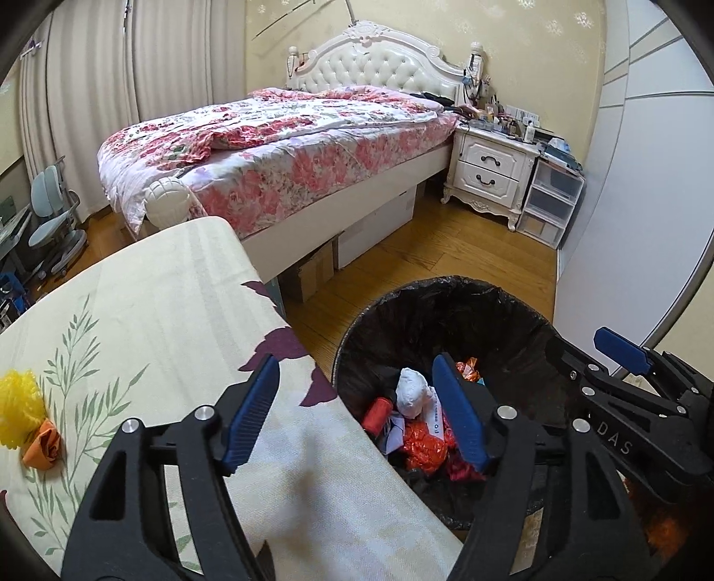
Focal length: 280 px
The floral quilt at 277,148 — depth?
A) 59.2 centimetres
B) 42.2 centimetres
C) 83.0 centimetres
A)
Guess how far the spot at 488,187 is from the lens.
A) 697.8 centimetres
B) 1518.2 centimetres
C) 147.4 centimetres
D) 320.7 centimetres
C)
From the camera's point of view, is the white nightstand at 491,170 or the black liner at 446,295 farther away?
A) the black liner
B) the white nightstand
B)
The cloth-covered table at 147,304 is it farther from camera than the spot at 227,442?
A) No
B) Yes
B)
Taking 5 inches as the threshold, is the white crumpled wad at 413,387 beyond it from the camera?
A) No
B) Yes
B)
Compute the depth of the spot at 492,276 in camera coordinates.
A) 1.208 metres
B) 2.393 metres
A)
